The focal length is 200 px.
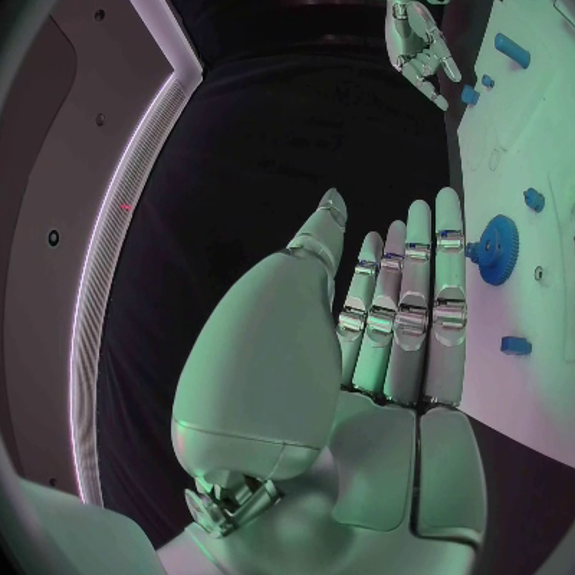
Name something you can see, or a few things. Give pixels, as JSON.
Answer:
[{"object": "gear", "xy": [496, 240]}, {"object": "board", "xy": [568, 118]}]

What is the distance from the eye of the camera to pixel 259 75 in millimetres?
889

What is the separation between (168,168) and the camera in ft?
3.292

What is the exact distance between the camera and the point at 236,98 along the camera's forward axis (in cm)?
91.9

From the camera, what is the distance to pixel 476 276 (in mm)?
166

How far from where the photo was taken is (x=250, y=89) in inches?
35.17

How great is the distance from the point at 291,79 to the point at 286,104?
17.9cm

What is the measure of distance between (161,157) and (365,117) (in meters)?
1.269

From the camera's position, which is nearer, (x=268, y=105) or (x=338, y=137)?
(x=338, y=137)

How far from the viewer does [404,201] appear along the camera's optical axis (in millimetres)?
548

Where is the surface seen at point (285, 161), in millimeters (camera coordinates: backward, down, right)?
(-721, -402, -16)

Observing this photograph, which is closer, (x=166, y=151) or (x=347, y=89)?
(x=347, y=89)

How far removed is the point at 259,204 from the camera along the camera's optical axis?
0.725 metres

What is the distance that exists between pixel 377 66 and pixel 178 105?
137.1 centimetres

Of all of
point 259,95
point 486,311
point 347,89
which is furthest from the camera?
point 259,95

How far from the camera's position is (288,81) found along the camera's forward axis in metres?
0.809

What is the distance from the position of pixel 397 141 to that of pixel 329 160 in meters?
0.274

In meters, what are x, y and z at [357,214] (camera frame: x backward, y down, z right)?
(-0.597, -0.192, 0.227)
